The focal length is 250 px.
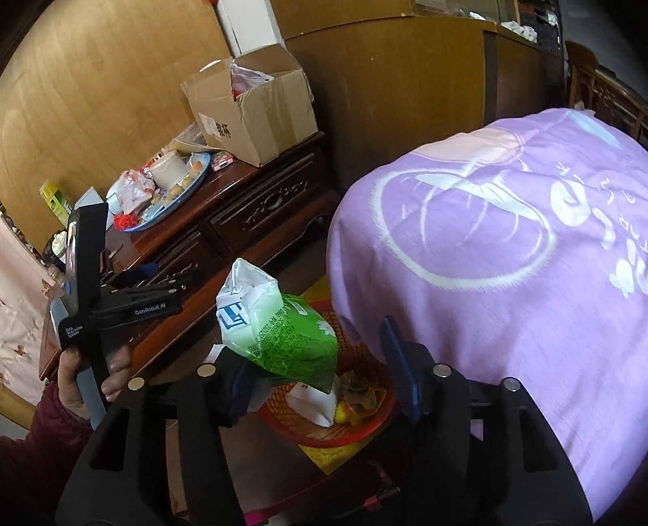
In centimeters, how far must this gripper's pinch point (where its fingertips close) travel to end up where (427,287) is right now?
7.2

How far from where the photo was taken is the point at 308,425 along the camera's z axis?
31.3cm

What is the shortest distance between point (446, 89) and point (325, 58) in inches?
12.16

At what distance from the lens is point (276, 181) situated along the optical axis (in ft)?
1.92

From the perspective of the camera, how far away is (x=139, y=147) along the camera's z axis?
62.0cm

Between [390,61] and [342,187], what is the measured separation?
0.47 meters

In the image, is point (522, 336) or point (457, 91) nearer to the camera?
point (522, 336)

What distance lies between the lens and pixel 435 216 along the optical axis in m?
0.18

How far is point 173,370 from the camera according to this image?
698 mm

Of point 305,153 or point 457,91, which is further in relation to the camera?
point 305,153

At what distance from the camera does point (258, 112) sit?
1.438 feet

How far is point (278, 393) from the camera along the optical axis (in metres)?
0.35

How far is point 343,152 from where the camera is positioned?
0.67m

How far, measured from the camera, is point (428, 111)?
1.244ft

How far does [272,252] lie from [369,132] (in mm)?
406

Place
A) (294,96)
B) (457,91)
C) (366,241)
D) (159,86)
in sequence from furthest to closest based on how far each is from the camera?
(159,86)
(294,96)
(457,91)
(366,241)

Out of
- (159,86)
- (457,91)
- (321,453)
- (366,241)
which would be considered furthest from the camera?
(159,86)

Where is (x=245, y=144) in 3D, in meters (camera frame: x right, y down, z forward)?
(-0.177, -0.253, 0.495)

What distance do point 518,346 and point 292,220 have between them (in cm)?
63.9

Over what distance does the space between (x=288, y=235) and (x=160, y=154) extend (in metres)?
0.50

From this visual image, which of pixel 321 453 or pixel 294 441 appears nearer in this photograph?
pixel 294 441

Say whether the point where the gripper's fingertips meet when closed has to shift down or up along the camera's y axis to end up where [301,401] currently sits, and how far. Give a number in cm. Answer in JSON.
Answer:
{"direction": "down", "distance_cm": 19.1}

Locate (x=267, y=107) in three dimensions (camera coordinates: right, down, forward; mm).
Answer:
(-120, -315, 444)

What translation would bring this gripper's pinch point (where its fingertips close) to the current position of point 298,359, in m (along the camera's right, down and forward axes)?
(-0.013, 0.007, -0.029)

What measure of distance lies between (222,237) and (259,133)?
10.14 inches

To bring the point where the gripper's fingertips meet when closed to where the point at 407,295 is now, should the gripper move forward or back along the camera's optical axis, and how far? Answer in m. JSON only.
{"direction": "forward", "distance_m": 0.033}

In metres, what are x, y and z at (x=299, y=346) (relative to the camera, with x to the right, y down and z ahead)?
(-0.011, 0.037, 0.100)
